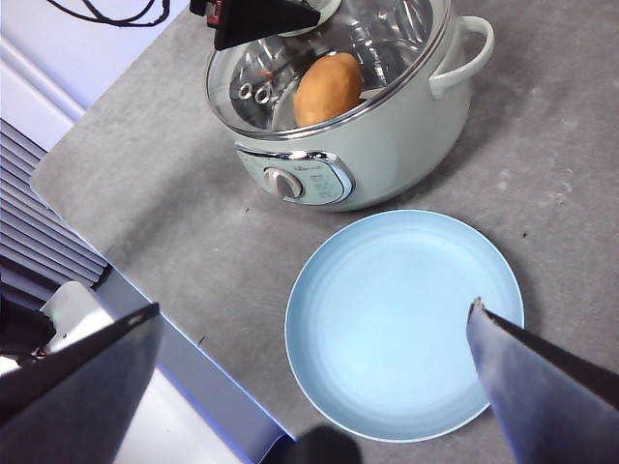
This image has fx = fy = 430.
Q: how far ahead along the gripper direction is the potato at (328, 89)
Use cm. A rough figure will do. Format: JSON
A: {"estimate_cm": 33}
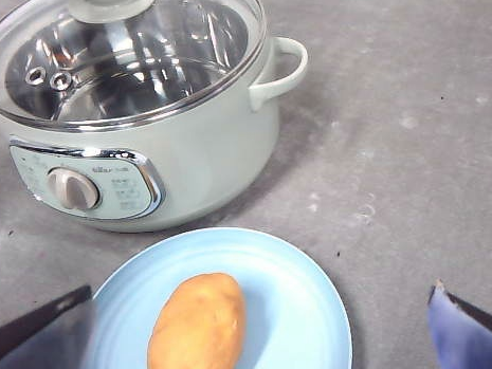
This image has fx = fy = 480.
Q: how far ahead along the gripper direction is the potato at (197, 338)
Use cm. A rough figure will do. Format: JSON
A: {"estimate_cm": 14}
